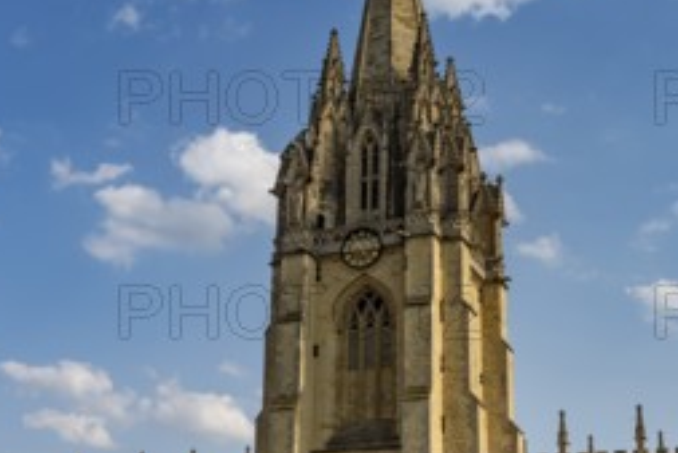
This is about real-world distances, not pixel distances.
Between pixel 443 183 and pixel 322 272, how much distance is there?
22.1 ft

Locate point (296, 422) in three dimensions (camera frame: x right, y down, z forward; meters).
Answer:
(-1.75, 8.11, 49.68)

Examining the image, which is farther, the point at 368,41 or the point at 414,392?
the point at 368,41

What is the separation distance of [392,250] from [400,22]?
13.7 m

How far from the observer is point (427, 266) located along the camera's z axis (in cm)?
4994

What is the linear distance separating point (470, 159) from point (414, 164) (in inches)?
216

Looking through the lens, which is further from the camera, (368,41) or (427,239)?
(368,41)

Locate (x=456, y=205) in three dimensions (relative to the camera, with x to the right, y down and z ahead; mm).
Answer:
(5237, -949, 52203)

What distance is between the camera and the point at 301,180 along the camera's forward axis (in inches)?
2144

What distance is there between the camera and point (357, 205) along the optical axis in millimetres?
54516

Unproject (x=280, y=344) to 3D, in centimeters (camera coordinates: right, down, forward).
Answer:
(-254, 513, 5207)

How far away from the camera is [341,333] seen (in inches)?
2072

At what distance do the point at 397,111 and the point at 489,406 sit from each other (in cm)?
1444

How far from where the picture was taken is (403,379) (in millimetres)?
48465

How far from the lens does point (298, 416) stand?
1963 inches

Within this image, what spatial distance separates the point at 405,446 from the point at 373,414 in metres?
4.05

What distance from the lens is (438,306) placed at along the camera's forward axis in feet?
163

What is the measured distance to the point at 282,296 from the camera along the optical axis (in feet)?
173

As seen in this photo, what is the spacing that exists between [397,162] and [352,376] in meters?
10.1

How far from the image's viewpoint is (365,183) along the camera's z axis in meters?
55.0
